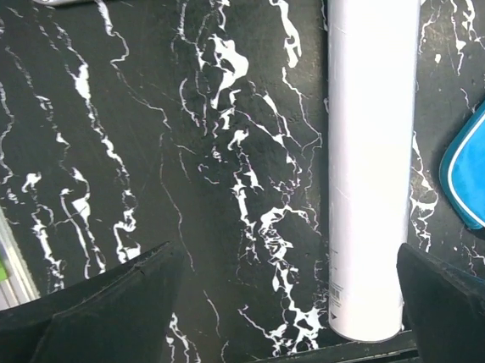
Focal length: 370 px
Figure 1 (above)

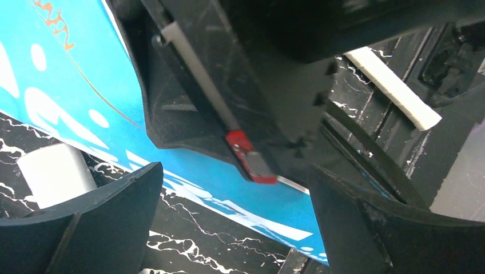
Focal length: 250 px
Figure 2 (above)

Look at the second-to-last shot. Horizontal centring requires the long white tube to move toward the left.
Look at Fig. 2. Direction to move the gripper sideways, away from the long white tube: left.
